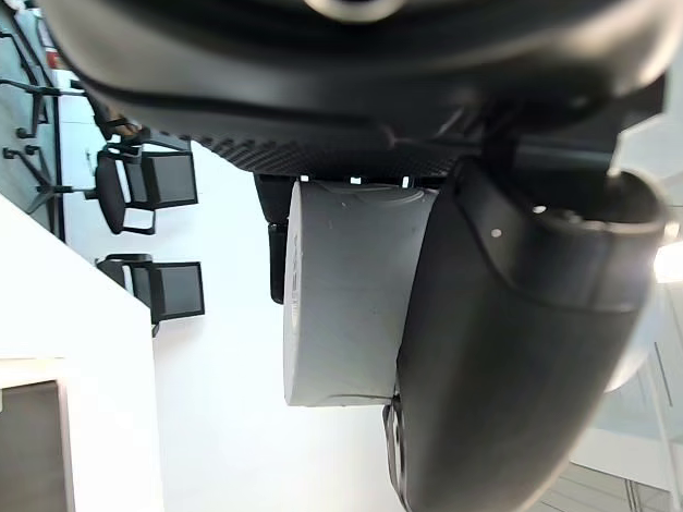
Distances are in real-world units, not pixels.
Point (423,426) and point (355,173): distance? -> About 6 centimeters.
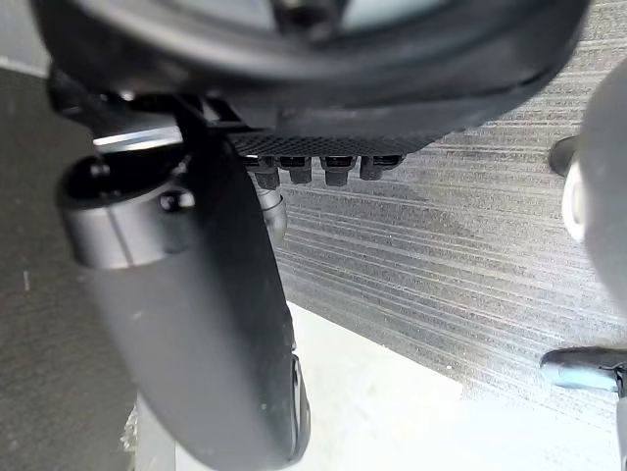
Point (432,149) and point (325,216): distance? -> About 31 centimeters.
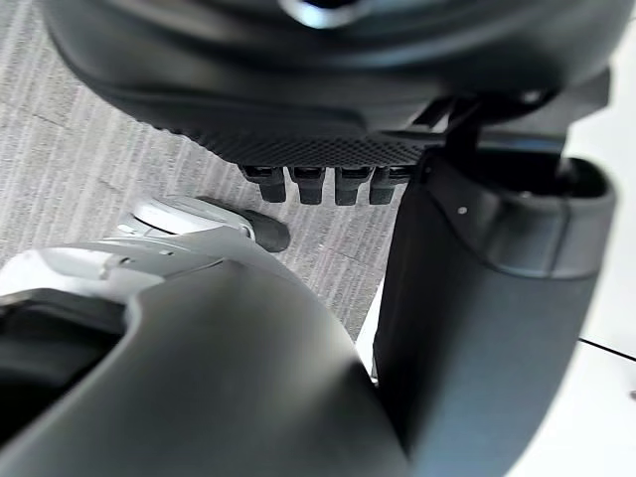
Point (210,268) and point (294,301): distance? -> About 2 centimeters.
